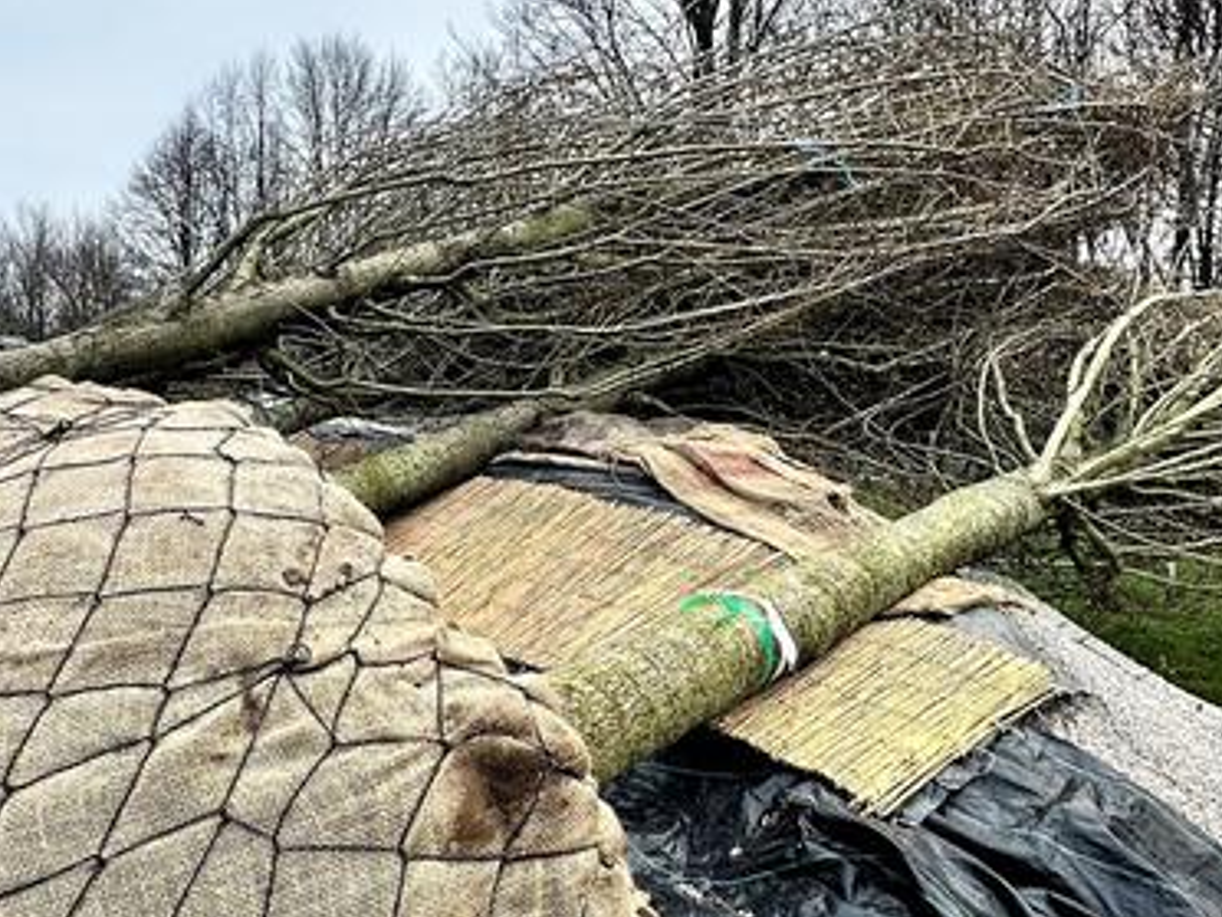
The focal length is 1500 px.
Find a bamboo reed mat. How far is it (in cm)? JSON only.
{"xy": [671, 557], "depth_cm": 288.1}
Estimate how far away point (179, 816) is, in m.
1.141
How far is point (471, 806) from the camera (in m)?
1.187
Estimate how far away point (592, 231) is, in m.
3.721
